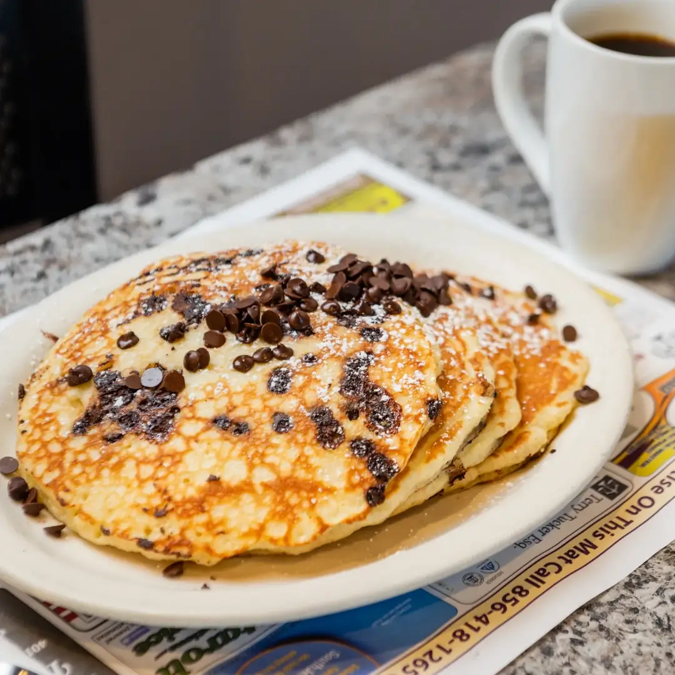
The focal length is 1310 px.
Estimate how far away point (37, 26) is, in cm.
83.6
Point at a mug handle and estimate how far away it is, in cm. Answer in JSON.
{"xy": [515, 94], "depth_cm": 65.1}
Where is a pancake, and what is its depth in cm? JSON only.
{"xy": [229, 421], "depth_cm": 45.6}
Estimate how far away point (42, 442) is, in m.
0.461
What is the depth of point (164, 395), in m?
0.467
